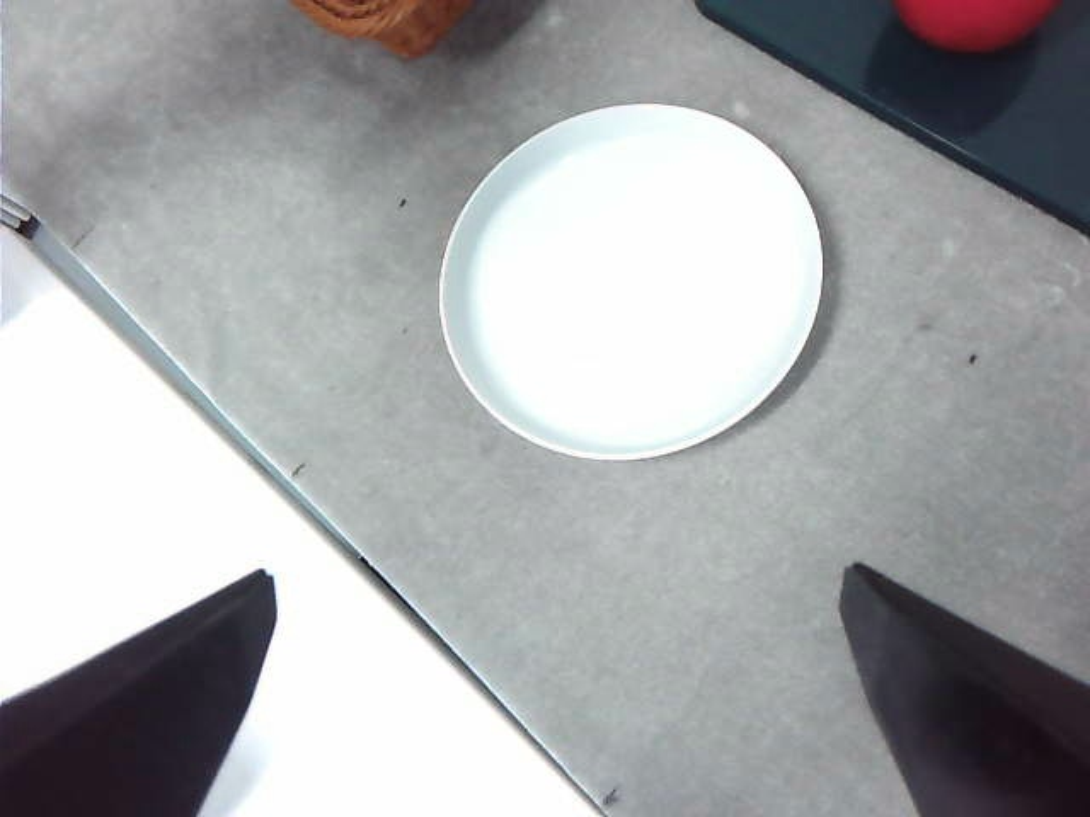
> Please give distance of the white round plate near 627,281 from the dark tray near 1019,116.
~0.199 m
